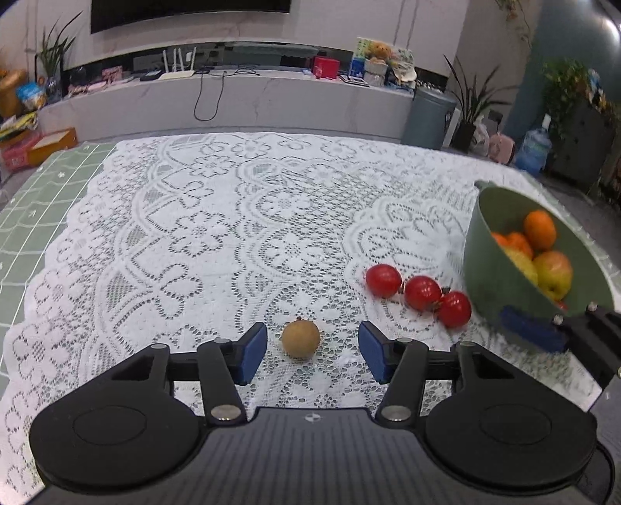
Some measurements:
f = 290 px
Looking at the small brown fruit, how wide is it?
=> About 1.0in
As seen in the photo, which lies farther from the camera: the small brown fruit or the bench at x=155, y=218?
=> The bench
